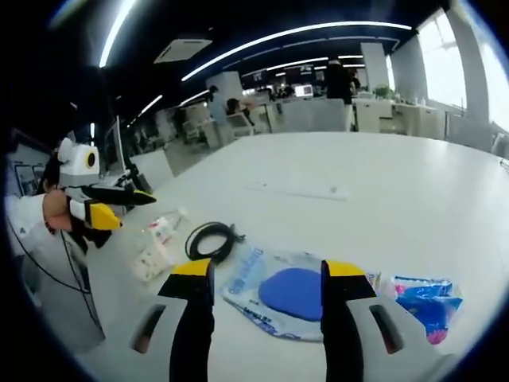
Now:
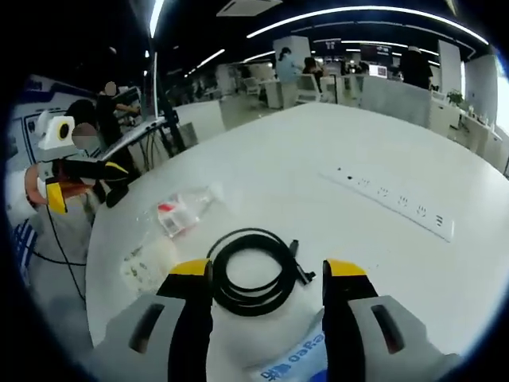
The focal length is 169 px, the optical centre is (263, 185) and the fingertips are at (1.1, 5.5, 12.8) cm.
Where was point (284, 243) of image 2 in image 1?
[236, 235]
